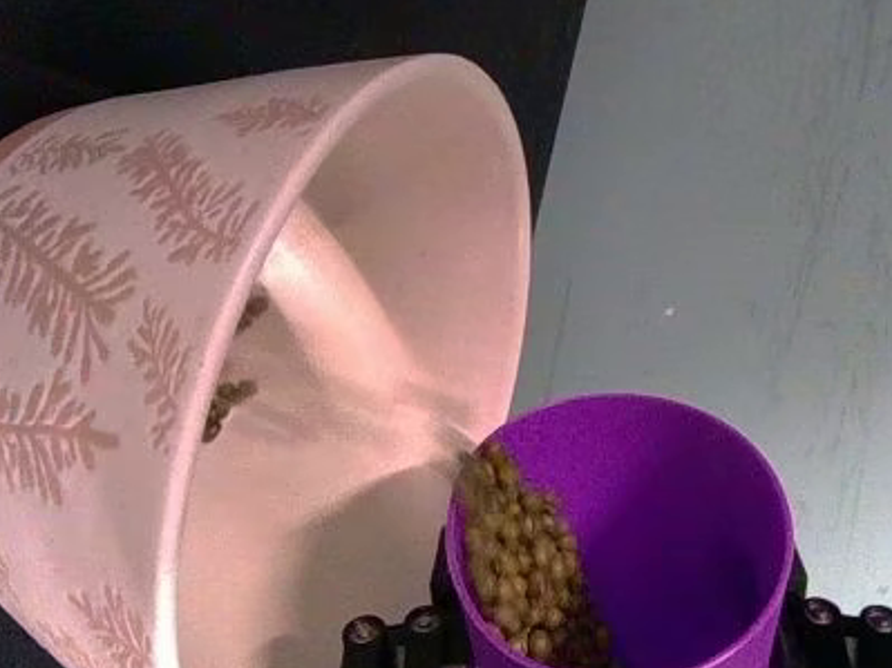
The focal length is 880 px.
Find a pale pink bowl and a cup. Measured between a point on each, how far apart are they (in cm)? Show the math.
Pale pink bowl: at (70, 289), depth ≈ 12.8 cm
Cup: at (676, 508), depth ≈ 16.7 cm
Offset across the image ≈ 10.4 cm
Depth offset = 16.7 - 12.8 = 3.9 cm
Straight-line distance = sqrt(offset across the image^2 + depth offset^2) = sqrt(10.4^2 + 3.9^2) = 11.1 cm
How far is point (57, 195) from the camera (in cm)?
14.2
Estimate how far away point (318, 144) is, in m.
0.128
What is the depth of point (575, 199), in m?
0.782
